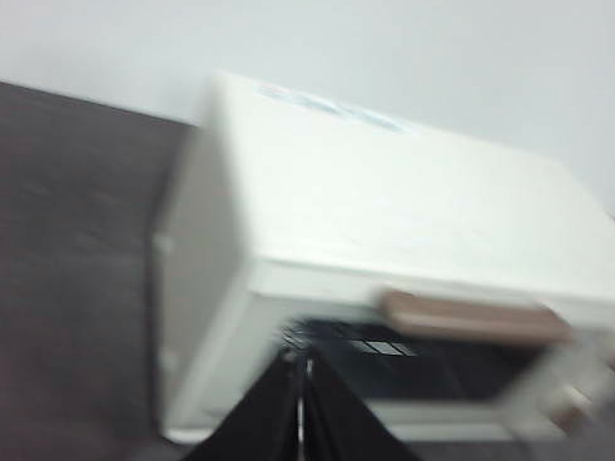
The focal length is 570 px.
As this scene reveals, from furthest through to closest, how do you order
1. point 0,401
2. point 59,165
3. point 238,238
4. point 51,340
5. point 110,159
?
point 110,159 → point 59,165 → point 51,340 → point 0,401 → point 238,238

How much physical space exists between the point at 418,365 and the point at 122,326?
264 mm

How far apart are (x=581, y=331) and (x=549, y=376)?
5.8cm

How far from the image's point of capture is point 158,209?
597 millimetres

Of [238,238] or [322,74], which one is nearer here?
[238,238]

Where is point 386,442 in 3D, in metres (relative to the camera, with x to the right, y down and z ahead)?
(0.011, 0.030, 0.082)

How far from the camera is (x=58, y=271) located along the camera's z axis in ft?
1.59

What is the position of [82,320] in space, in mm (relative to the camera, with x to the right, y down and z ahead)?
(-181, 72, 457)

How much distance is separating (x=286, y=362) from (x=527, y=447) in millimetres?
512

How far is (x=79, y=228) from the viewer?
0.53 m

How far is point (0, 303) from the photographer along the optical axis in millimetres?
439

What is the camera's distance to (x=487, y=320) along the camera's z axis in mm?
327

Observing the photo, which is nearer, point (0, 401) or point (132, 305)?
point (0, 401)

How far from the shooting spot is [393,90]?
0.78 m

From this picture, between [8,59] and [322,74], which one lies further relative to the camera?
[322,74]

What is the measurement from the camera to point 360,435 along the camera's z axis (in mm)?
83

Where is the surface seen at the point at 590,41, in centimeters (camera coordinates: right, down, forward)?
(38.3, -25.6, 77.8)

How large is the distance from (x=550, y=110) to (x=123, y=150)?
23.99 inches

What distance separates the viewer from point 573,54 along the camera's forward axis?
0.79 m

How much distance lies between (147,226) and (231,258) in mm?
293

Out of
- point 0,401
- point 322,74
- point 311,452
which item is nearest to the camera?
point 311,452

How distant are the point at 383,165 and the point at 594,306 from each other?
0.548ft

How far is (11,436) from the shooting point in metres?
0.37
